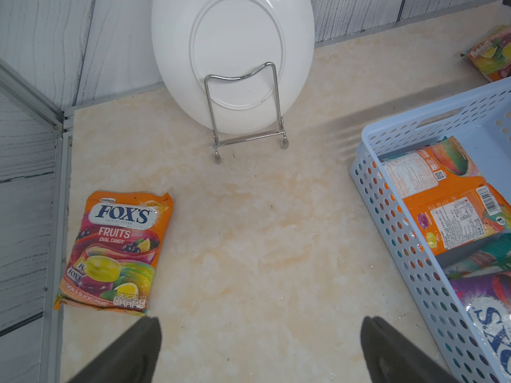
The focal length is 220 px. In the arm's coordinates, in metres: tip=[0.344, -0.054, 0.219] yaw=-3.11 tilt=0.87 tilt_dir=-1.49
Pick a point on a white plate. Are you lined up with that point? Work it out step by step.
White plate: pixel (218, 33)
Spot straight below the gripper: (261, 306)
Error right in the picture ~ -0.041 m
Error up in the picture ~ 0.259 m
Picture right, in the arm's axes = (cos(yaw), sin(yaw)) = (cos(-3.11), sin(-3.11)) = (-1.000, -0.032)
Picture up, in the arm's axes = (-sin(yaw), cos(yaw)) = (0.032, -1.000)
Move = error right * picture right + error up * picture up = -0.041 * (-1.000, -0.032) + 0.259 * (0.032, -1.000) = (0.049, -0.258) m
Target = tip + move = (0.344, -0.054) + (0.049, -0.258) = (0.393, -0.312) m
Distance to move = sqrt(0.049**2 + (-0.258)**2) = 0.263 m
Lined up (within 0.02 m)? 0.263 >= 0.02, so no
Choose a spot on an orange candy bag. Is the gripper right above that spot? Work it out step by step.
Orange candy bag: pixel (112, 264)
Spot straight below the gripper: (261, 306)
Error right in the picture ~ -0.196 m
Error up in the picture ~ 0.047 m
Picture right, in the arm's axes = (cos(yaw), sin(yaw)) = (cos(-3.11), sin(-3.11)) = (-1.000, -0.032)
Picture up, in the arm's axes = (-sin(yaw), cos(yaw)) = (0.032, -1.000)
Move = error right * picture right + error up * picture up = -0.196 * (-1.000, -0.032) + 0.047 * (0.032, -1.000) = (0.198, -0.041) m
Target = tip + move = (0.344, -0.054) + (0.198, -0.041) = (0.542, -0.095) m
Distance to move = sqrt(0.198**2 + (-0.041)**2) = 0.202 m
Lined up (within 0.02 m)? 0.202 >= 0.02, so no
